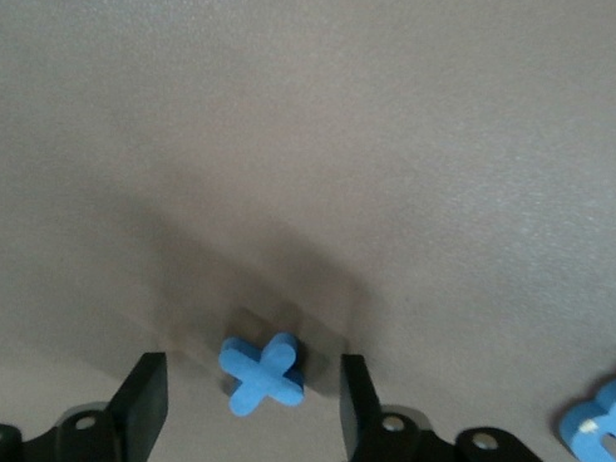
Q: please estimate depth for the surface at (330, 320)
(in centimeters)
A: It's roughly 15.6cm from the lens.
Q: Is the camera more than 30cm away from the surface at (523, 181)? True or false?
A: False
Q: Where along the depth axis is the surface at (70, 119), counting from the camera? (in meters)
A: Somewhere near 0.136m.
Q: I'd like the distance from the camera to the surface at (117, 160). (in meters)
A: About 0.139m.
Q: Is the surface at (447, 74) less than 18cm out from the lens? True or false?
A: True
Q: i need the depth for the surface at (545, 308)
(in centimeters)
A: Looks like 15.6cm.
